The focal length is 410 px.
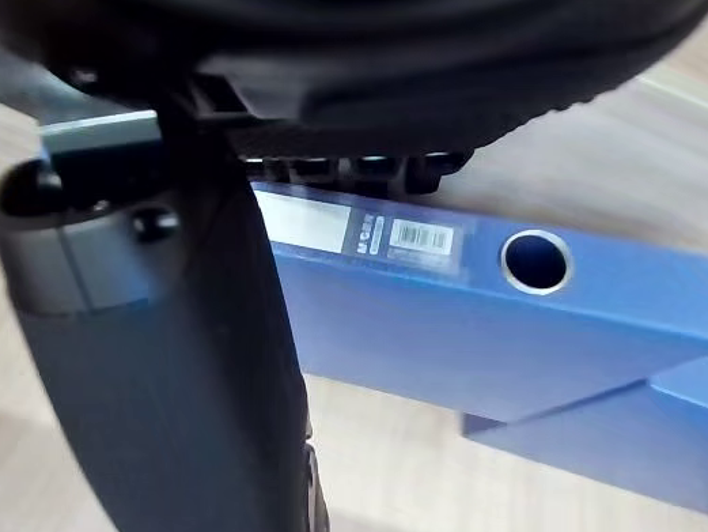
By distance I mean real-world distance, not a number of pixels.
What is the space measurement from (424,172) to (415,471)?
0.320 metres

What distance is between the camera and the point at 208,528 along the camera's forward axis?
0.063 meters

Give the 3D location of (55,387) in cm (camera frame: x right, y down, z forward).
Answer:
(-3.9, 1.6, 5.1)

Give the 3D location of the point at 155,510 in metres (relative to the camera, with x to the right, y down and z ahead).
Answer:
(-0.031, 0.038, 0.060)

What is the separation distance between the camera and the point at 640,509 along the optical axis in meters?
0.393

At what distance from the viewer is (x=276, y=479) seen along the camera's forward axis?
0.066 metres

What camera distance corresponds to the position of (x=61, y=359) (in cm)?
4.8

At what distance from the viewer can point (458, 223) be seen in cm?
14.1

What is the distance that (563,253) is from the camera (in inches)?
5.25

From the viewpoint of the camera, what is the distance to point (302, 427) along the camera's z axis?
78 mm

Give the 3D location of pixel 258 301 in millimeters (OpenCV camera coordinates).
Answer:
(-15, 6, 62)

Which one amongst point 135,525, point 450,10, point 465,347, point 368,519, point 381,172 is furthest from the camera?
point 368,519

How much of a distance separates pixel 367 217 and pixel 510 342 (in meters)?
0.073

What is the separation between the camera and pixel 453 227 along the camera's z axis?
0.139 metres

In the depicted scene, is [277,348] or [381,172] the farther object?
[381,172]

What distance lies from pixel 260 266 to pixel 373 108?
2.9 centimetres

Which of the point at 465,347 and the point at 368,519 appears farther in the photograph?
the point at 368,519

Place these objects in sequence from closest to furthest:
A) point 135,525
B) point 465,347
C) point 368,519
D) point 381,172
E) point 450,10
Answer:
1. point 450,10
2. point 135,525
3. point 381,172
4. point 465,347
5. point 368,519

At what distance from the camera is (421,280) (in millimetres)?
136

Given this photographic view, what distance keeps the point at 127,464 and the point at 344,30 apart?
0.062 m

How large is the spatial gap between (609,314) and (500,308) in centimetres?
3.1

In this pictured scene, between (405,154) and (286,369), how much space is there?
44mm

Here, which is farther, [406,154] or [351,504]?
[351,504]
